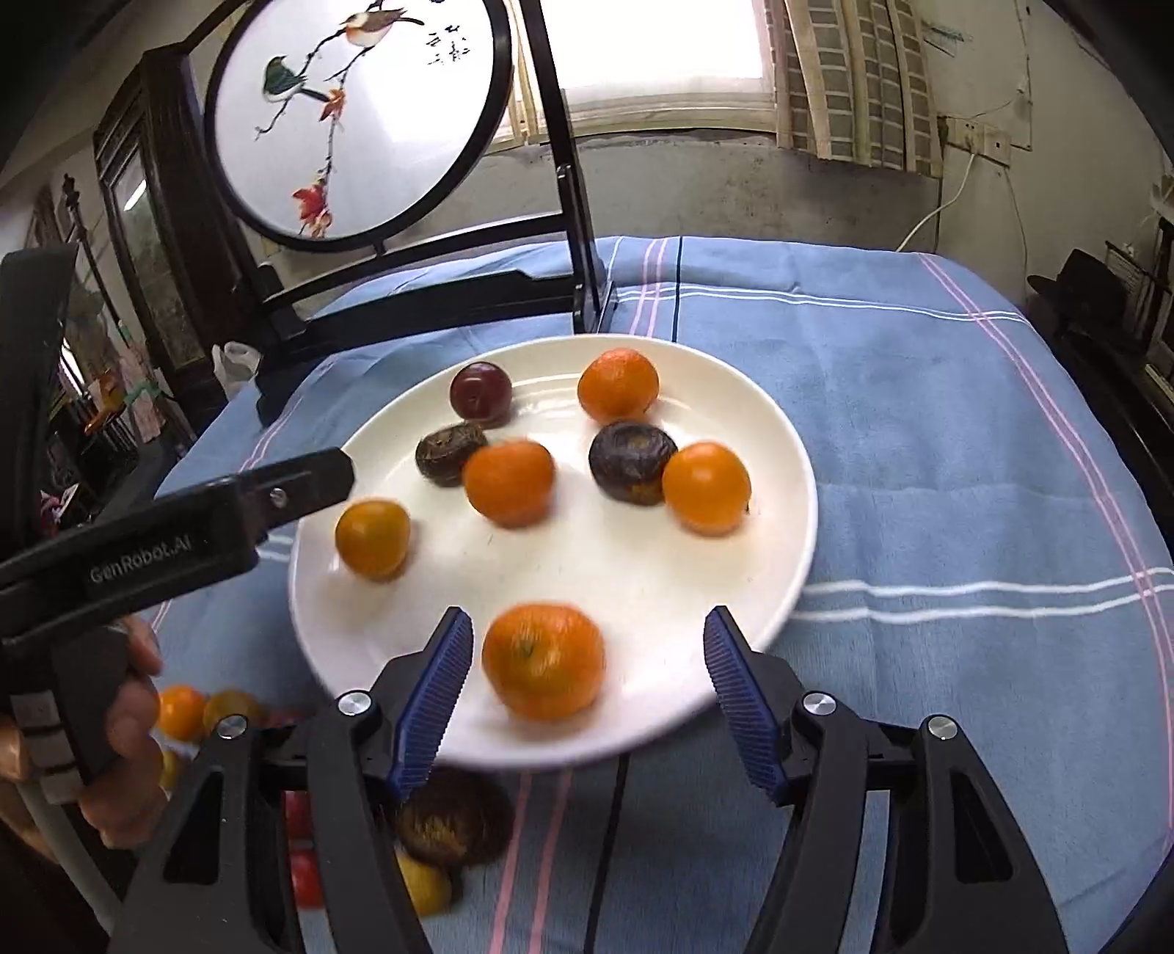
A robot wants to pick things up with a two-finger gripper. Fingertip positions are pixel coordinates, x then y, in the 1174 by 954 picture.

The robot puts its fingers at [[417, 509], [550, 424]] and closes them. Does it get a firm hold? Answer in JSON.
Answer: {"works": false, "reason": "slips"}

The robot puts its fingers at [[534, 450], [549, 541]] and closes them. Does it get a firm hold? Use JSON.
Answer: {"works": true}

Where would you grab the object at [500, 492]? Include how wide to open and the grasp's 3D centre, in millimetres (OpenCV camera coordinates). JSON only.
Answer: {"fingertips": [[440, 540], [576, 442]], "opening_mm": 89, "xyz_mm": [-41, -5, 230]}

